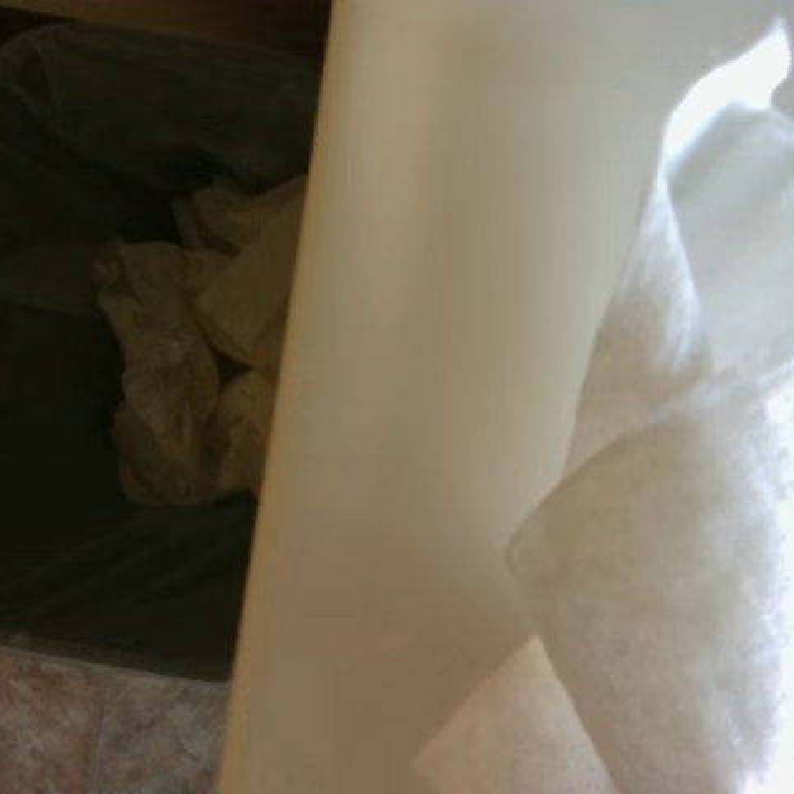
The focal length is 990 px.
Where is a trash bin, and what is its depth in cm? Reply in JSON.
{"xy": [90, 124], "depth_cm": 63.8}
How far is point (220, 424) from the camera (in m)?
0.783
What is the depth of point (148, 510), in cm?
82.2
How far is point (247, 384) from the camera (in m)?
0.791
